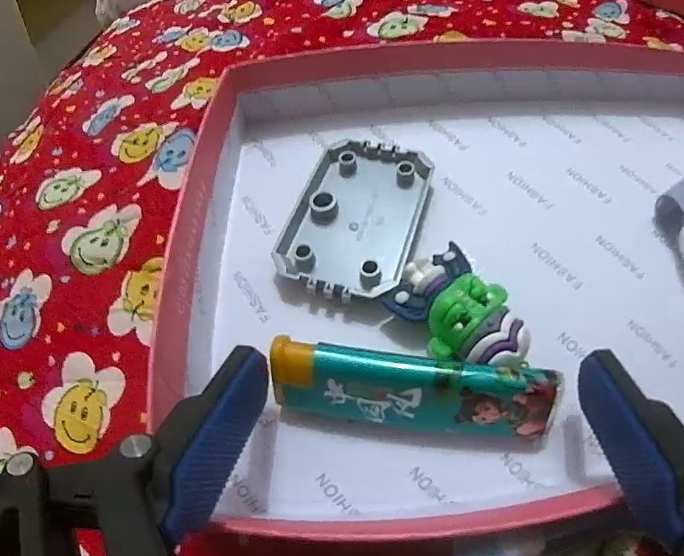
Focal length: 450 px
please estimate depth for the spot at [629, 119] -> Maybe 18.0 cm.
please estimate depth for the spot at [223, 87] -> Maybe 17.6 cm.
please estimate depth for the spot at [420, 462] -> Maybe 12.4 cm.
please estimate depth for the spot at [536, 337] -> Maybe 13.7 cm.
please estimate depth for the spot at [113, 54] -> Maybe 35.4 cm.
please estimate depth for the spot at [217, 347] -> Maybe 15.0 cm.
